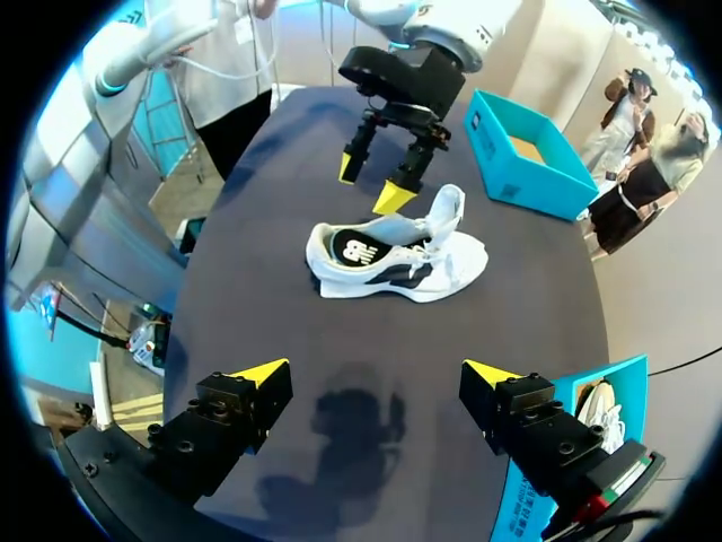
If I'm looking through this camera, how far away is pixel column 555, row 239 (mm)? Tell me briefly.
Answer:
463mm from the camera.
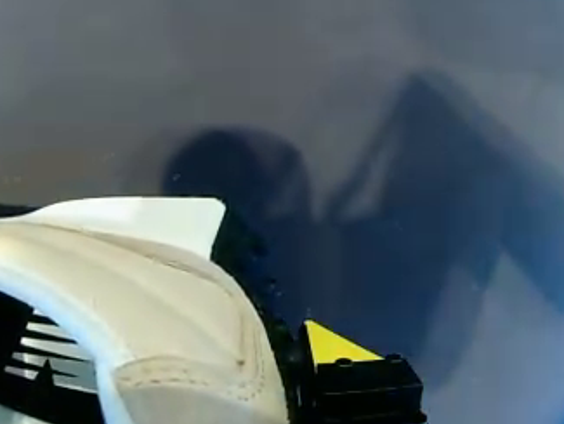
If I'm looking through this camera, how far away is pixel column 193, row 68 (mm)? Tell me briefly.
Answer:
164mm from the camera.
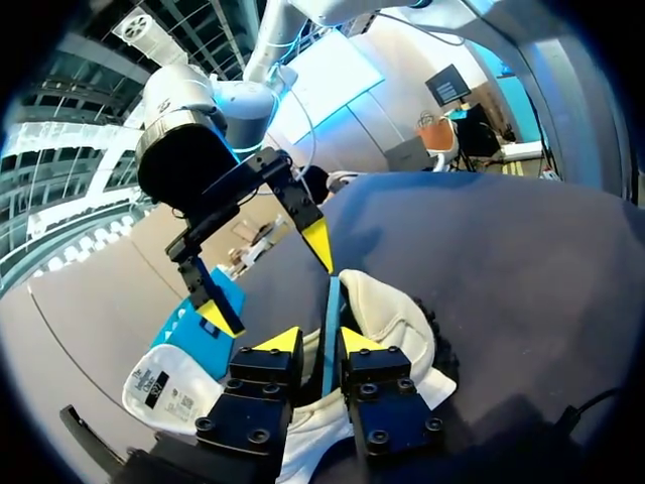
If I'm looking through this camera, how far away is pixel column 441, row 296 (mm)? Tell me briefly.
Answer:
200mm from the camera.
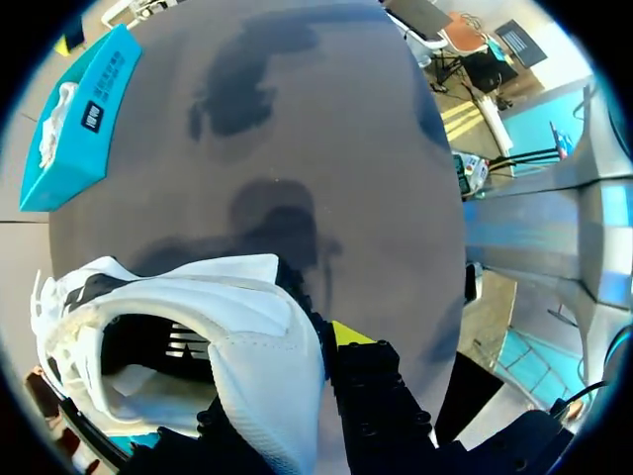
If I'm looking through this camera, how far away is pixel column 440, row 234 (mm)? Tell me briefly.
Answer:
305mm from the camera.
